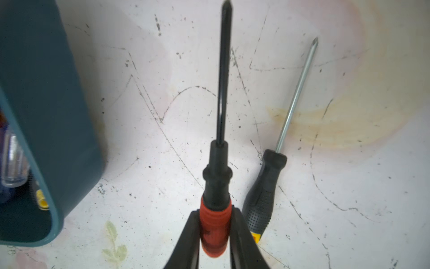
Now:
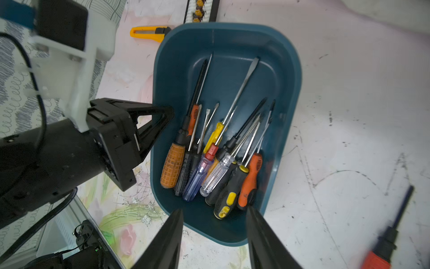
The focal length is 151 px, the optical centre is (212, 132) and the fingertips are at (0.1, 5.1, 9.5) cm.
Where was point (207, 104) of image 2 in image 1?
out of view
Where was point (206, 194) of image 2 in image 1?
[15, 183]
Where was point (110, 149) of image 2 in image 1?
out of view
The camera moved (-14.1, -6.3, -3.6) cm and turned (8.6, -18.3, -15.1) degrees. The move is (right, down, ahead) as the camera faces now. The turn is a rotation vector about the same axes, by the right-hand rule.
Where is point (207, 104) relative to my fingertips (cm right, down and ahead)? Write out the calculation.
Match in image 1: out of view, so can't triangulate
Depth by eye ~ 24.3 cm
Right of the camera ~ -0.8 cm
Down from the camera ~ -4.1 cm
From the fingertips = (right, down, depth) - fingertips = (-0.8, -4.1, 24.3) - (0.1, 5.1, 9.5) = (-0.9, -9.2, 14.8) cm
Is that point where the fingertips would close? no
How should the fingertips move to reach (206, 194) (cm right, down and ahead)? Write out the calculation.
Match in image 1: (15, 183)
Lens distortion: small
Without the rotation = (15, 183) rotated by (-8.6, 18.3, 15.1) degrees = (99, 155)
Disparity in x = 99 - 206 = -107 px
Pixels from centre = 99 - 212 = -113 px
Depth = (focal length * move right - pixels from centre * move ahead) / disparity = (151 * (-14.1) - (-113) * (-3.6)) / (-107) = (-2129.1 - 406.8) / (-107) = -2535.9 / (-107) = 23.7 cm
Right of the camera ~ -1.0 cm
Down from the camera ~ 9.1 cm
From the fingertips = (right, down, depth) - fingertips = (-1.0, 9.1, 23.7) - (0.1, 5.1, 9.5) = (-1.1, 4.0, 14.2) cm
Is that point where the fingertips would close? no
